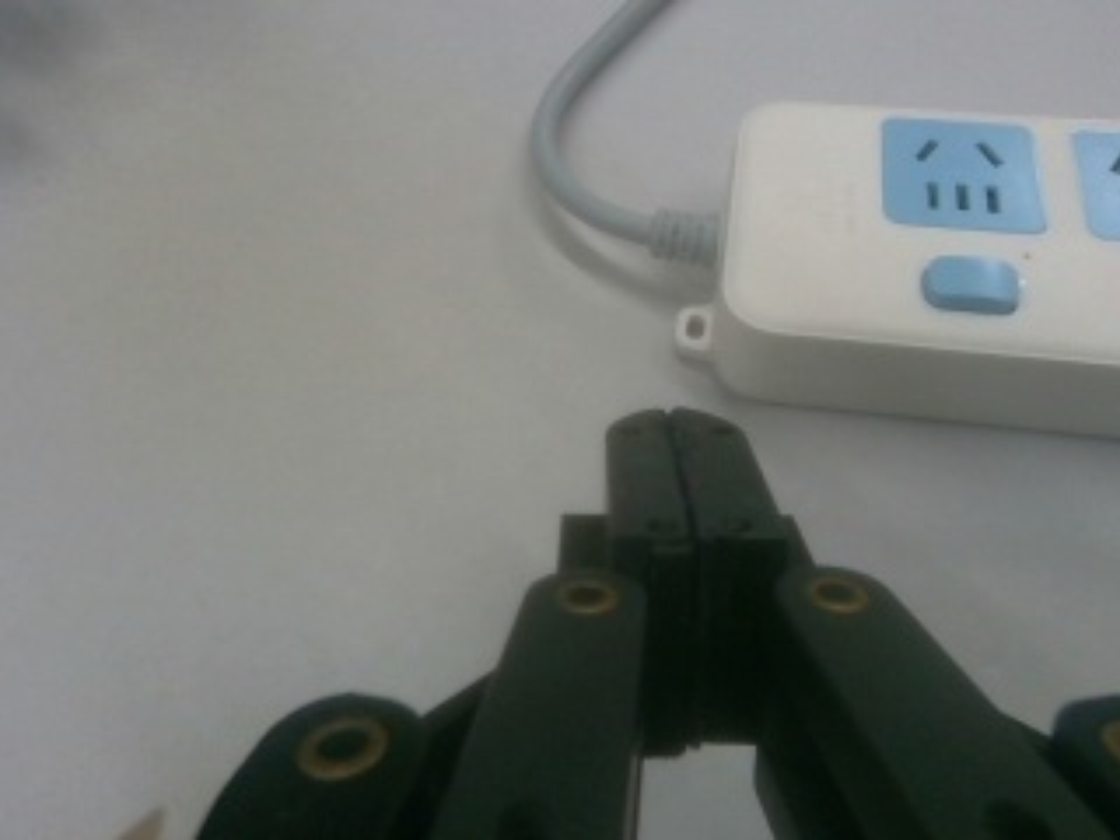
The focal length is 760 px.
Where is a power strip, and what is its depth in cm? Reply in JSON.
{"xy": [1030, 271], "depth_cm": 15.5}
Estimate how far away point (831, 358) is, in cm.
15.7
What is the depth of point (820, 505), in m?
0.165
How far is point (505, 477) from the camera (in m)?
0.173
